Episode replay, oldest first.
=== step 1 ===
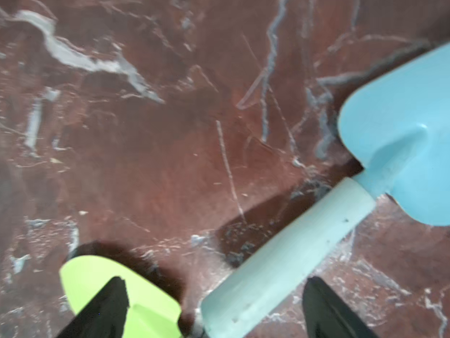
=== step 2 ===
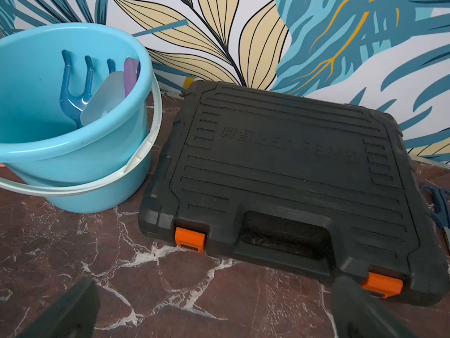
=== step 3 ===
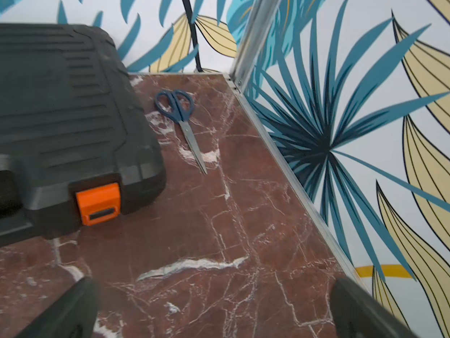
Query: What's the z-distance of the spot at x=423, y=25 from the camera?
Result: about 275 mm
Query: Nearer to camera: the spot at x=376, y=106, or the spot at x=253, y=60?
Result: the spot at x=376, y=106
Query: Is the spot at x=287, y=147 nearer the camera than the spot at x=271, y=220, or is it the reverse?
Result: the spot at x=271, y=220
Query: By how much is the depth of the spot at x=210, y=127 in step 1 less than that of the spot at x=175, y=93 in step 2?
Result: 409 mm
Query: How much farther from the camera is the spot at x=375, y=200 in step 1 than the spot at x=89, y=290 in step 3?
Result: 35 mm
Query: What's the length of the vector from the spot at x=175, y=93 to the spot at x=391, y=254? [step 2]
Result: about 473 mm
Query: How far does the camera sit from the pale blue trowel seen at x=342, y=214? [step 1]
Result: about 126 mm
